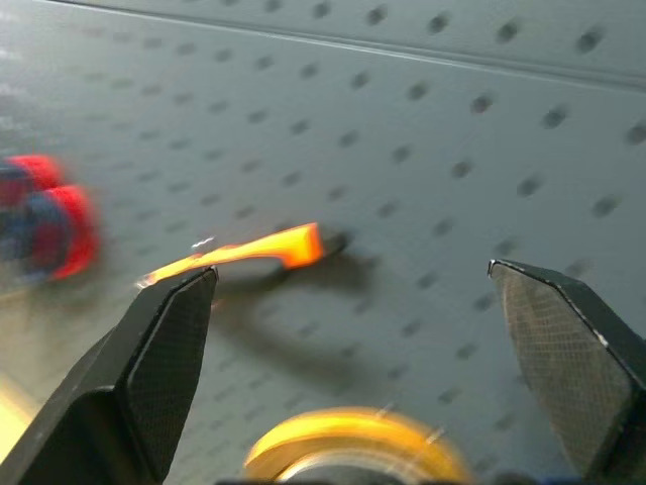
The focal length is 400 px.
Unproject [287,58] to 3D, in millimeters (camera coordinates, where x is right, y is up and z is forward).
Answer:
(-14, 80, 172)

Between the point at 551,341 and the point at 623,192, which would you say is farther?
the point at 623,192

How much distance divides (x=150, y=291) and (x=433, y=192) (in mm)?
115

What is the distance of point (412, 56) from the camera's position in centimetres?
14.7

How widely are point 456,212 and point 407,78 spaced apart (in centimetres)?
5.5

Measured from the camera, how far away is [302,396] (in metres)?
0.225

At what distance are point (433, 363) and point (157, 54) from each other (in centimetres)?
20.9

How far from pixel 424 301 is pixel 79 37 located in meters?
0.253

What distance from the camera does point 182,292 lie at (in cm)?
8.1

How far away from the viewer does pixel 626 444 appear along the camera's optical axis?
64 millimetres

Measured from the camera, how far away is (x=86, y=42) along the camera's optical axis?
0.236 meters

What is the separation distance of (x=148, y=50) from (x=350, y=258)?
0.513 ft

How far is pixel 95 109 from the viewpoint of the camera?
9.81 inches

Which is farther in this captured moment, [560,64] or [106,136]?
[106,136]

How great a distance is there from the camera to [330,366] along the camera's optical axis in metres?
0.208

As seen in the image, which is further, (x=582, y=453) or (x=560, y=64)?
(x=560, y=64)

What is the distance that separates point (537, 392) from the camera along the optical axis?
8.4 cm

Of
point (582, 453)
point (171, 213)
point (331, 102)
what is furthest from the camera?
point (171, 213)

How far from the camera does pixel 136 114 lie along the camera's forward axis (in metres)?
0.230

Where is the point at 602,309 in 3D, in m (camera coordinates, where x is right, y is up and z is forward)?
(0.052, -0.012, 0.071)

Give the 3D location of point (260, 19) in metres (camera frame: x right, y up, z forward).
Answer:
(-0.026, 0.098, 0.173)

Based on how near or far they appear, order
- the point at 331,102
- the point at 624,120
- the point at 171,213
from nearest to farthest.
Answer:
the point at 624,120 → the point at 331,102 → the point at 171,213

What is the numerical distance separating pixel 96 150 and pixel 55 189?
0.138ft
